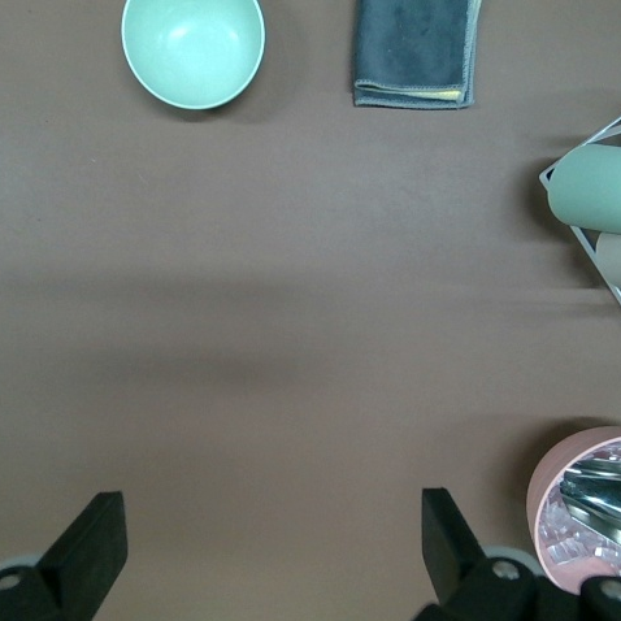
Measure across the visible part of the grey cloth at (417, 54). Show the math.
True size ≈ 11.9 cm
Opposite edges: (355, 54), (473, 54)
Size in pixels = 473 − 355 = 118 px
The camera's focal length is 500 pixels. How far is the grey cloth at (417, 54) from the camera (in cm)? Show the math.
Depth = focal length × true size ÷ size in pixels = 500 × 11.9 ÷ 118 = 50.4 cm
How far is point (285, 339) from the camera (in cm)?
56.9
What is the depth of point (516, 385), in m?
0.571
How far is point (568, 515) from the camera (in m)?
0.542
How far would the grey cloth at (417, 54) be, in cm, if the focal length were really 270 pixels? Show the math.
Depth = focal length × true size ÷ size in pixels = 270 × 11.9 ÷ 118 = 27.2 cm
